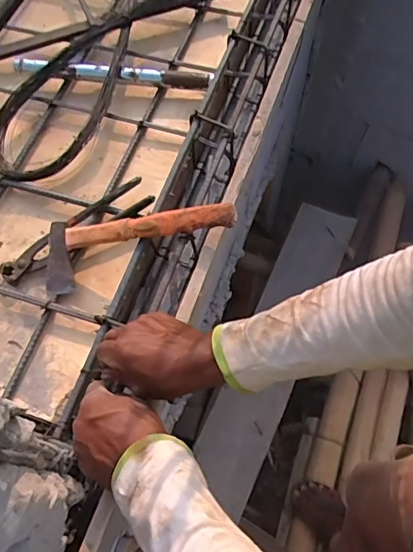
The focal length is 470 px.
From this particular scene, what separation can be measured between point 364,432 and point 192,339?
3.168 ft

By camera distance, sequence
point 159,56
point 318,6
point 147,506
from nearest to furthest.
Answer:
1. point 147,506
2. point 159,56
3. point 318,6

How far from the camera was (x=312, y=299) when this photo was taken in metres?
0.400

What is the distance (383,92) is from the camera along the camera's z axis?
1.432 metres

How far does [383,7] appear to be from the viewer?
1195mm

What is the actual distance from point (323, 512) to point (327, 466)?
4.48 inches

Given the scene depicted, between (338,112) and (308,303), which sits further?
(338,112)

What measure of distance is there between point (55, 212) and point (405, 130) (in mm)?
1222

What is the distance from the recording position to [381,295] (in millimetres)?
355

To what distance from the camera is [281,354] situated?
40.1cm

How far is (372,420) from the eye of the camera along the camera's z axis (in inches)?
48.78

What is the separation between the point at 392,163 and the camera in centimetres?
160.6

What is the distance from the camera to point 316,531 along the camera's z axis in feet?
3.908

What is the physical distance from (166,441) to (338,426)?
973 mm

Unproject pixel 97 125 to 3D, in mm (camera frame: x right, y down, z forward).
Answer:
(-168, -232, 722)

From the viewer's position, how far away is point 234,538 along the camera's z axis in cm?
32.4

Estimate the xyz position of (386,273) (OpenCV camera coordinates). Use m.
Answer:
(0.136, -0.002, 0.361)

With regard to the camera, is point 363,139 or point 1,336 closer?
point 1,336

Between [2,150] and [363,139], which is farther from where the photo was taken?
[363,139]

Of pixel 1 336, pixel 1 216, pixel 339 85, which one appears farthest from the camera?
pixel 339 85

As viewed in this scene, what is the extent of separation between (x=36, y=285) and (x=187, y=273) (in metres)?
0.212

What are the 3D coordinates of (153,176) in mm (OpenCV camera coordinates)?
(-79, -147, 700)

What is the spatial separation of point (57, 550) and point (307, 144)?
1566mm
